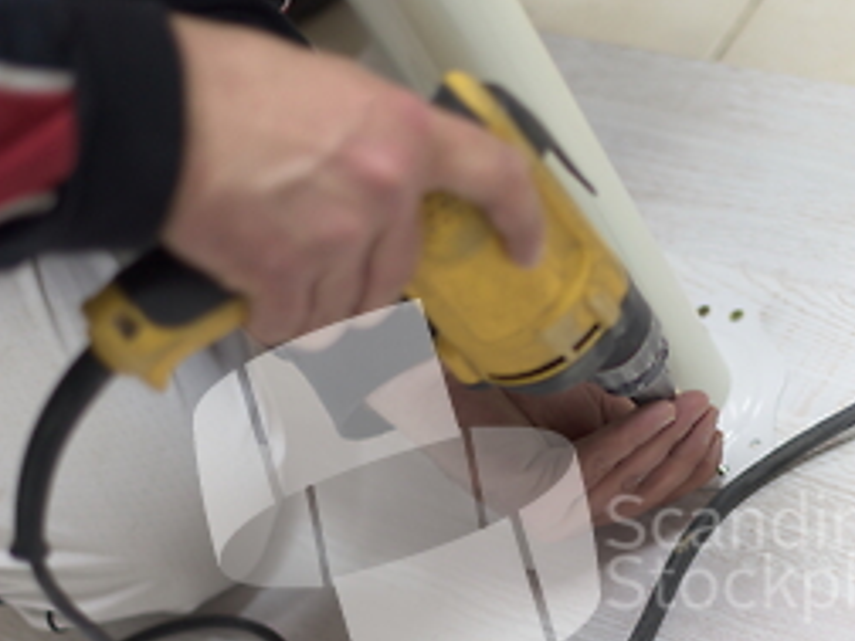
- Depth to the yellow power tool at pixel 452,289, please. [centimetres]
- about 69.0 centimetres
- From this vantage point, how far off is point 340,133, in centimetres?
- about 59.8 centimetres
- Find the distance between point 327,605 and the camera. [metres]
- about 0.973 metres
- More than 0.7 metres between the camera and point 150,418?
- yes
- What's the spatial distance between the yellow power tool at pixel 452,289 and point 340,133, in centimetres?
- about 10.5 centimetres
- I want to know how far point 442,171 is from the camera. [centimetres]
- about 63.1 centimetres
